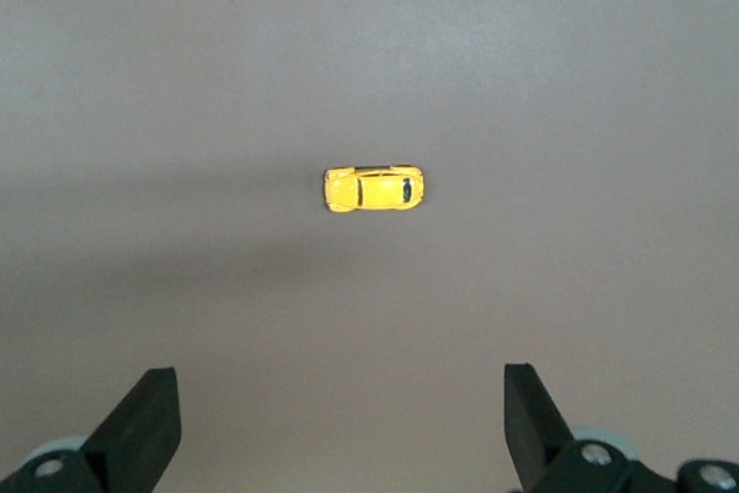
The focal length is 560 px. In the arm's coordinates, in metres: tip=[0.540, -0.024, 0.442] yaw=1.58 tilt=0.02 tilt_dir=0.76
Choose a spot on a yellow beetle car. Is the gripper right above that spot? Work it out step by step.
Yellow beetle car: pixel (385, 187)
Spot straight below the gripper: (360, 175)
Gap right in the image ≈ 0.026 m
Gap up in the image ≈ -0.013 m
Image right, in the arm's axes = (cos(yaw), sin(yaw)) = (cos(1.58), sin(1.58)) = (-0.009, 1.000)
Image up, in the arm's axes = (-sin(yaw), cos(yaw)) = (-1.000, -0.009)
Move = gap right × image right + gap up × image up = 0.026 × (-0.009, 1.000) + (-0.013) × (-1.000, -0.009) = (0.013, 0.026) m
Target = tip + move = (0.540, -0.024) + (0.013, 0.026) = (0.553, 0.002) m
Distance to move = √(0.013² + 0.026²) = 0.029 m
Lined up (within 0.02 m)? 0.029 ≥ 0.02, so no
